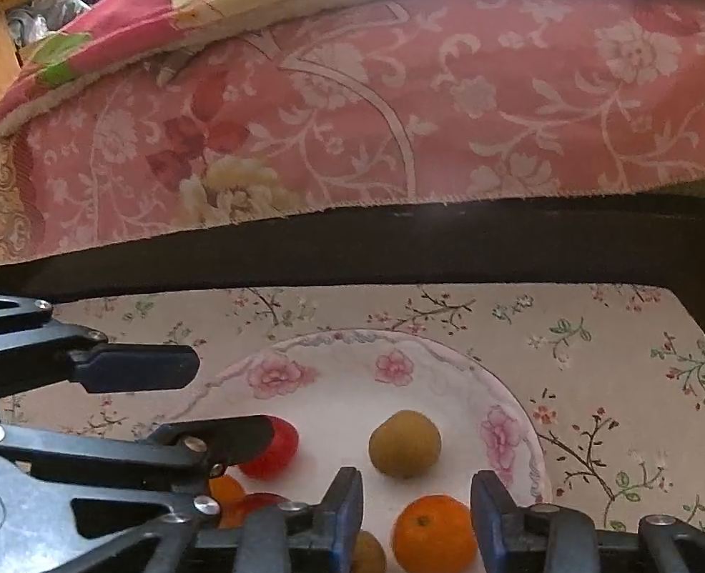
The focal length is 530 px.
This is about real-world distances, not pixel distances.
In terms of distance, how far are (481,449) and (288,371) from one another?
0.104m

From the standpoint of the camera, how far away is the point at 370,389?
0.816ft

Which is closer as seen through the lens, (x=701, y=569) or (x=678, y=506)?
(x=701, y=569)

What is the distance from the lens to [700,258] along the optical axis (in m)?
0.251

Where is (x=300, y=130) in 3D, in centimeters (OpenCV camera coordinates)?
(-3.1, -9.1, 30.0)

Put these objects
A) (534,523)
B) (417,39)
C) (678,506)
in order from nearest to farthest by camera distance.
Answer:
(534,523) < (678,506) < (417,39)

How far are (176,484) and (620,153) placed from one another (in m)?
0.242

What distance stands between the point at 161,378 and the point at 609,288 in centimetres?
23.5

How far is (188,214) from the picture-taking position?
345mm

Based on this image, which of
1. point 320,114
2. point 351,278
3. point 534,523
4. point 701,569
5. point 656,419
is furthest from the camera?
point 351,278

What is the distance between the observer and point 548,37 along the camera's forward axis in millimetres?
237

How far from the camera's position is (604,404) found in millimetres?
220

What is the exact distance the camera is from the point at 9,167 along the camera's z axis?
1.281ft

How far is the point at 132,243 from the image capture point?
378 mm

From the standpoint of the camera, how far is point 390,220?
30.4 centimetres

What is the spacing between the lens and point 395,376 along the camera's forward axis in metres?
0.244

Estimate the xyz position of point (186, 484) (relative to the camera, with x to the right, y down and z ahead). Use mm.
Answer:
(-48, 54, 139)

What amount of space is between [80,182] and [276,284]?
183 millimetres

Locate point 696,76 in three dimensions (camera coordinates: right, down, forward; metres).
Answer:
(0.164, -0.111, 0.209)

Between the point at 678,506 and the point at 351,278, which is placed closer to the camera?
the point at 678,506

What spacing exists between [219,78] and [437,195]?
153mm

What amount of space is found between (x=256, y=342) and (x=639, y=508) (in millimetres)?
233

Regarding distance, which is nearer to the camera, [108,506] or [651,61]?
[108,506]
